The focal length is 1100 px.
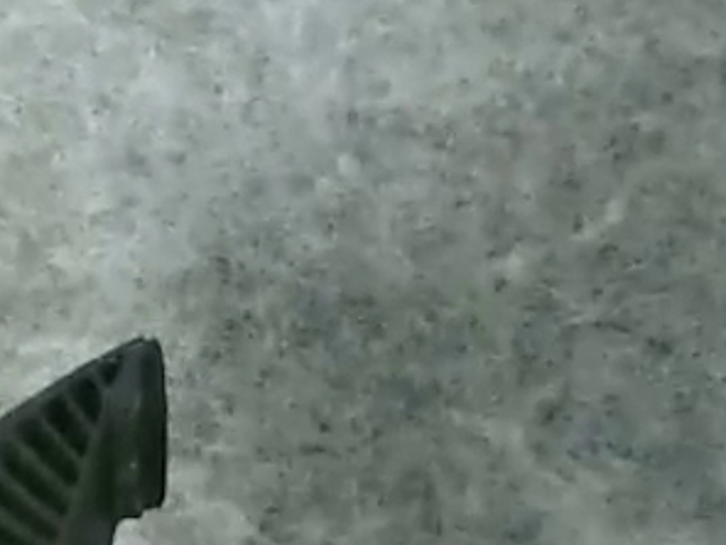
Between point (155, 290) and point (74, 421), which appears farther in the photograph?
point (155, 290)

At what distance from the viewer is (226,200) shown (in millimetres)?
142

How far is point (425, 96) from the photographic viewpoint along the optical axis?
0.143 m

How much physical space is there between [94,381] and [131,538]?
30 millimetres

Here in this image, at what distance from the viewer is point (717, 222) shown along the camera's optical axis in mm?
143

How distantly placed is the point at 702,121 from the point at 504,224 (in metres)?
0.028

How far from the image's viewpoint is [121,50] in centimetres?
14.3

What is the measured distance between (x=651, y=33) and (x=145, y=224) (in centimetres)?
7.0

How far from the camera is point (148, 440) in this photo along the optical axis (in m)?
0.119

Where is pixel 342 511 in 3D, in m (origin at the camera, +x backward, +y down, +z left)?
(-0.139, 0.030, 0.003)

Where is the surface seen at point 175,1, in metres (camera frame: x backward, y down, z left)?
(-0.144, -0.036, 0.025)

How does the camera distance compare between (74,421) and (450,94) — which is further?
(450,94)

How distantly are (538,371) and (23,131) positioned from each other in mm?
73

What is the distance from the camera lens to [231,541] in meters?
0.139

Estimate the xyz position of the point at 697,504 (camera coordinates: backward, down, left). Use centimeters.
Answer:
(-14.0, 2.8, -4.0)

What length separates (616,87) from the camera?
144 mm

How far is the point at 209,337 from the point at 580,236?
0.159ft

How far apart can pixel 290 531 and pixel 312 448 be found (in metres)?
0.010

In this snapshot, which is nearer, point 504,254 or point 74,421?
point 74,421

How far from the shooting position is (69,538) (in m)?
0.100

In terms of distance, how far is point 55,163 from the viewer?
14.2 centimetres
